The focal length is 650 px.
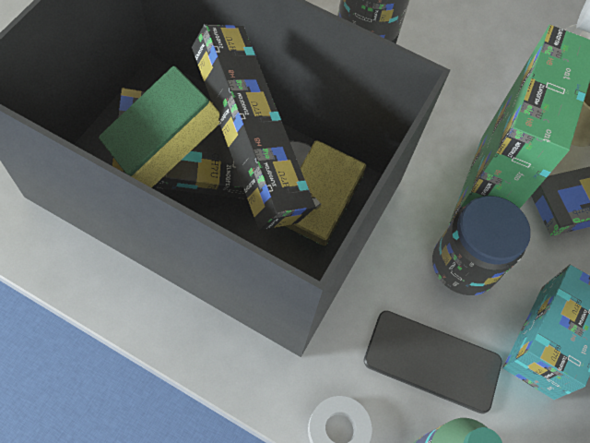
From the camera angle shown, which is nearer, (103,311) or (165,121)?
(165,121)

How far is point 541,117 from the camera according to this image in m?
0.613

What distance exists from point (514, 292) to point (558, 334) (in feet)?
0.341

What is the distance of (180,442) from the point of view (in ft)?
4.737

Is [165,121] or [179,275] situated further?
[179,275]

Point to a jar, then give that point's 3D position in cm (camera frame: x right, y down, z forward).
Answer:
[481, 245], at (19.3, 2.4, 66.8)

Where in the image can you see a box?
[532, 122]

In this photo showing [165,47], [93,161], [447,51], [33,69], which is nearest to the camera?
[93,161]

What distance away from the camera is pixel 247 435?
146.1 centimetres

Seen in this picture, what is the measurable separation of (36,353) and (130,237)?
38.46 inches

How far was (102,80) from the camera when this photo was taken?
793 millimetres

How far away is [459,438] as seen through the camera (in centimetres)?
55.8

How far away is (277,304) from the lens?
604mm

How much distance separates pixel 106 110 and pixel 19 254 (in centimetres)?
21.4

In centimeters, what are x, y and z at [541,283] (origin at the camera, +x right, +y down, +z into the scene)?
(29.4, 7.4, 77.2)

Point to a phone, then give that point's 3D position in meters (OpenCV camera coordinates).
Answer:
(433,362), at (0.153, 0.155, 0.713)

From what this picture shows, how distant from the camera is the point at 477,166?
76.3cm

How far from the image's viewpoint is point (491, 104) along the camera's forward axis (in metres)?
0.882

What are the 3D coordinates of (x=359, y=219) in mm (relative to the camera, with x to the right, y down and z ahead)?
(54, -2, 545)

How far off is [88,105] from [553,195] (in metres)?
0.580
